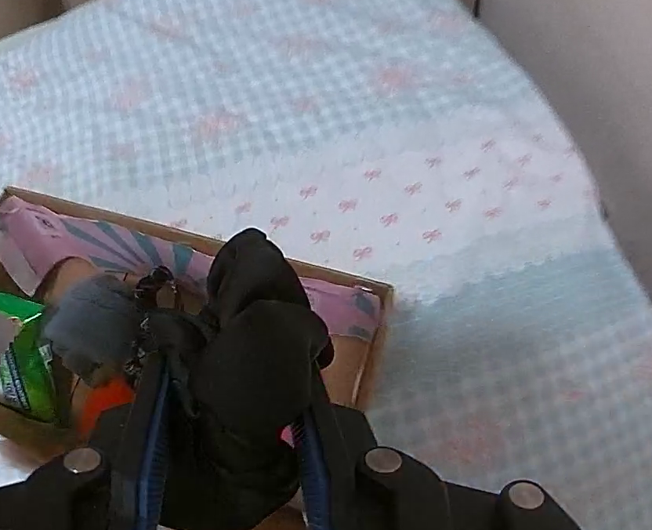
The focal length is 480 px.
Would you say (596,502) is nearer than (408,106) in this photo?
Yes

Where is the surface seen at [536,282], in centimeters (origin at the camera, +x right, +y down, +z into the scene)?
(17.4, 1.5, 37.0)

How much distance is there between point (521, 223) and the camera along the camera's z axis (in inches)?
15.54

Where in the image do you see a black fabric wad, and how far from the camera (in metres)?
(251, 340), 0.102 metres

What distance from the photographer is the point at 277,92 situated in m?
0.477

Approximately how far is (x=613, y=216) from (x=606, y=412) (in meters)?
0.348

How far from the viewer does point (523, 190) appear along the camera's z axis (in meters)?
0.409

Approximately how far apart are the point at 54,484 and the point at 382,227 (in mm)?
354

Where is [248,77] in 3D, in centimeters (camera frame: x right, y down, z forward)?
(-7.9, -20.2, 48.8)

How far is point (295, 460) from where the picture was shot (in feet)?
0.325

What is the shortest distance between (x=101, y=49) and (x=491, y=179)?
46.4 centimetres

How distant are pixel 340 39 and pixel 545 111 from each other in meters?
0.238

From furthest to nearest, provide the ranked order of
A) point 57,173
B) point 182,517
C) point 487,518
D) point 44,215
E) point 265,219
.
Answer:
1. point 57,173
2. point 265,219
3. point 44,215
4. point 182,517
5. point 487,518

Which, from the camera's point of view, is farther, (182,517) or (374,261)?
(374,261)

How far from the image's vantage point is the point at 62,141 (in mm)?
466

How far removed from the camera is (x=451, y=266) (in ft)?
1.243

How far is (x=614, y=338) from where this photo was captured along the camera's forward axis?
34.9cm

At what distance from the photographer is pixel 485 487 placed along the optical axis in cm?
30.4
